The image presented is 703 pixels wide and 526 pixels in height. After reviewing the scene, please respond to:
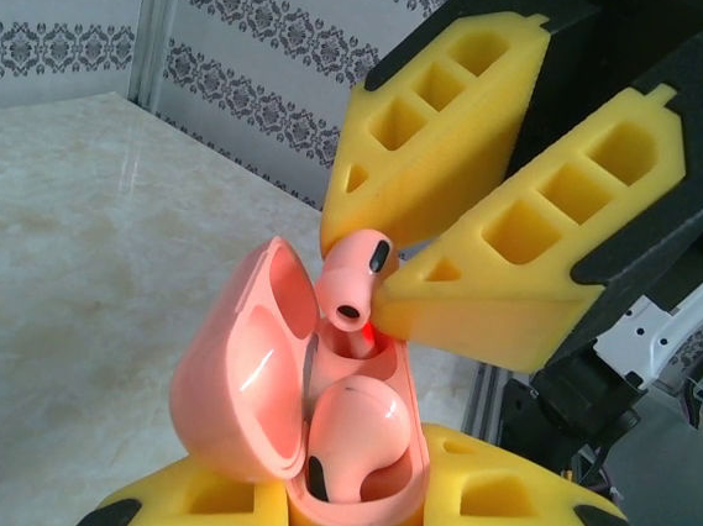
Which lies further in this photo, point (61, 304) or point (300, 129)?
point (300, 129)

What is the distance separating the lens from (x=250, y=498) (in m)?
0.066

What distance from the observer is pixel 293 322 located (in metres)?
0.095

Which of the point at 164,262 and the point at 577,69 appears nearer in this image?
the point at 577,69

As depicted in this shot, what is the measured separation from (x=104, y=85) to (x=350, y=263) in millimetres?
864

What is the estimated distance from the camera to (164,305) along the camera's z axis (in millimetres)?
478

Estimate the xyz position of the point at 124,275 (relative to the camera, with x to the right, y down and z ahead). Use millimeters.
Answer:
(-230, 13, 490)

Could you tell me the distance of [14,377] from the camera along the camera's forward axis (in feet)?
1.182

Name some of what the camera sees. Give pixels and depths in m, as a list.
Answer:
- salmon-red charging case (232, 387): 0.058 m

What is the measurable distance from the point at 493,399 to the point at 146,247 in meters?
0.432

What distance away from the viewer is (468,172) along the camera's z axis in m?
0.116

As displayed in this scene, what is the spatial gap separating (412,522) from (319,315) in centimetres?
5.2

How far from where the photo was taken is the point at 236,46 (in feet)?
2.589

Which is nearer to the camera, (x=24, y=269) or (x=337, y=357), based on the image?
(x=337, y=357)

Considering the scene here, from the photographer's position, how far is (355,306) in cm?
9.0

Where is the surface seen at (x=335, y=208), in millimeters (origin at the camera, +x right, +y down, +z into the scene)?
(-3, -11, 101)

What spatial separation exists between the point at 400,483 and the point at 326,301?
0.116ft

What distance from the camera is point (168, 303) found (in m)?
0.483
